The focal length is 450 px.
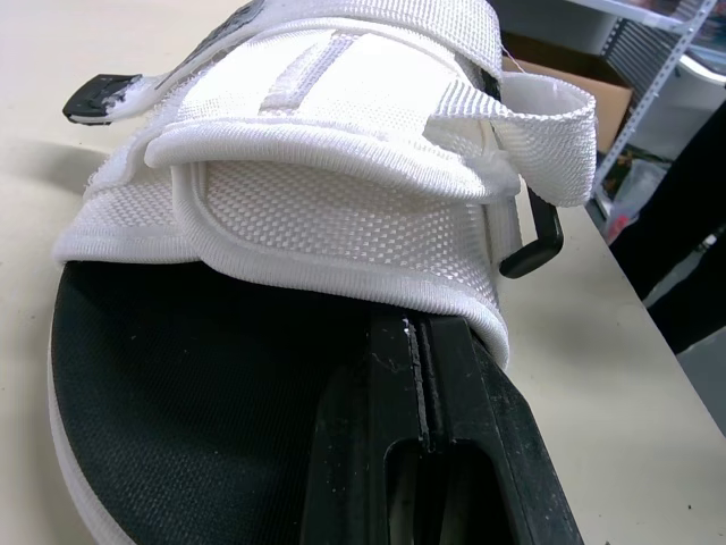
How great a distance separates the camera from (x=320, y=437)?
6.0cm

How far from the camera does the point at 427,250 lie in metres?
0.081

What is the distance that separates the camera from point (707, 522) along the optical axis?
0.112 m

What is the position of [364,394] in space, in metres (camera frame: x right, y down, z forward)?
(0.000, 0.017, 0.063)

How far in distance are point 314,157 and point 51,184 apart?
0.416 ft

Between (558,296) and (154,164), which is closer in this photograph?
(154,164)

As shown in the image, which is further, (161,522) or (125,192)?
(125,192)

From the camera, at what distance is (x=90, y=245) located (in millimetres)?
99

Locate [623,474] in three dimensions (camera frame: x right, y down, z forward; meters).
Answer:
(0.068, 0.053, 0.116)

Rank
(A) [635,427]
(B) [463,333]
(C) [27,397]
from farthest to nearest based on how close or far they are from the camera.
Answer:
(A) [635,427]
(C) [27,397]
(B) [463,333]

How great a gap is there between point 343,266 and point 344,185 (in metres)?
0.016

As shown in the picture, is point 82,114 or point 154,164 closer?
point 154,164

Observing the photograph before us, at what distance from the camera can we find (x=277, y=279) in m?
0.077

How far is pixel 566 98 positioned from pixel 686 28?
1.205 meters

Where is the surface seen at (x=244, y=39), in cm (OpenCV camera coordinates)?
(-2.9, -5.6, 10.6)

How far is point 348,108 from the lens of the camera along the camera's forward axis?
0.260ft

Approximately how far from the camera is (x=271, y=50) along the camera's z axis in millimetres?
94

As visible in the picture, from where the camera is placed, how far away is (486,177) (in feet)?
0.279

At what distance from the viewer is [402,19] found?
3.91 inches

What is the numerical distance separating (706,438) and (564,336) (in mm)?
49

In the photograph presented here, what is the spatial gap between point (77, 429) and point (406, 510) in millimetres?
63

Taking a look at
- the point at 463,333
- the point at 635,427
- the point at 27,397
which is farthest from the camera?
the point at 635,427

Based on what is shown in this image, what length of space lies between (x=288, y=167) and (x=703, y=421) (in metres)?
0.150
